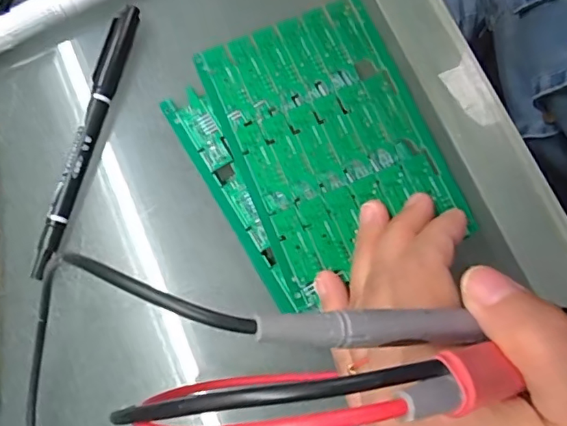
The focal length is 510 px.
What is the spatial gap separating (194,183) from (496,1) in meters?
0.330

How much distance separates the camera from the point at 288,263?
8.74 inches

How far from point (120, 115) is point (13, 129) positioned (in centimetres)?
5.3

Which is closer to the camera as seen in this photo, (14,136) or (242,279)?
(242,279)

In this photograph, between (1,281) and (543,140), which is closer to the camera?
(1,281)

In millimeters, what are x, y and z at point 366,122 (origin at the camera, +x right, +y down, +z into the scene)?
(38, -42, 235)

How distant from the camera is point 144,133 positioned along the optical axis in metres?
0.253

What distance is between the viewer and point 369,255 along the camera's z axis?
0.656 feet

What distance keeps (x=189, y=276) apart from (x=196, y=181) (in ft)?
0.150

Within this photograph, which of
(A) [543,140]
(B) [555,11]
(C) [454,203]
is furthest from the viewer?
(A) [543,140]

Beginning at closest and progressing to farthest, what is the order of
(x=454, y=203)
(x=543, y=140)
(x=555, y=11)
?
(x=454, y=203)
(x=555, y=11)
(x=543, y=140)

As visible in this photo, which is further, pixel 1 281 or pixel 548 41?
pixel 548 41

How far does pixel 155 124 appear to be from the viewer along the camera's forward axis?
25.4 cm

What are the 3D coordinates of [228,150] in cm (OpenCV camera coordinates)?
(-2.6, -2.9, 23.5)

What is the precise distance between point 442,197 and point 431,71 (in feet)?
0.259

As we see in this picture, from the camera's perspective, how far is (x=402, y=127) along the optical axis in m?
0.234

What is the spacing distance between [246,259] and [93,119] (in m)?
0.100

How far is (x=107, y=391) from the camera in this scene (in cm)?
22.3

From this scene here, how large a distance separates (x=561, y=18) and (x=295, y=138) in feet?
0.481

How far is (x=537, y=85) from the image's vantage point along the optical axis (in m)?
0.271

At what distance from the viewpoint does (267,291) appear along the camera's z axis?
0.738 ft

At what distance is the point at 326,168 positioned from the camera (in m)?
0.232

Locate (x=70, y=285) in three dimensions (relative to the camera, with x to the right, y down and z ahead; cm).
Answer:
(-9.8, 3.4, 23.6)
